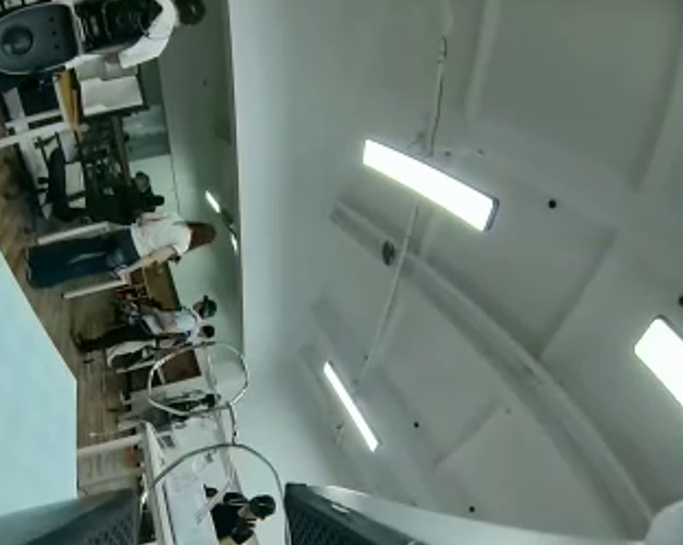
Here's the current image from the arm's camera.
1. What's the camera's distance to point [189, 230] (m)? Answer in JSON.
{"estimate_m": 2.44}
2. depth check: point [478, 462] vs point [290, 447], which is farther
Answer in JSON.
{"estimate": "point [290, 447]"}
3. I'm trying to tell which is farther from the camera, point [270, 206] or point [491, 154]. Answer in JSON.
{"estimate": "point [270, 206]"}
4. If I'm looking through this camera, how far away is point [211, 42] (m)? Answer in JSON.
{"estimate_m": 4.45}
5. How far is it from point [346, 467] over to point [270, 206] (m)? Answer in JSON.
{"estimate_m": 3.33}
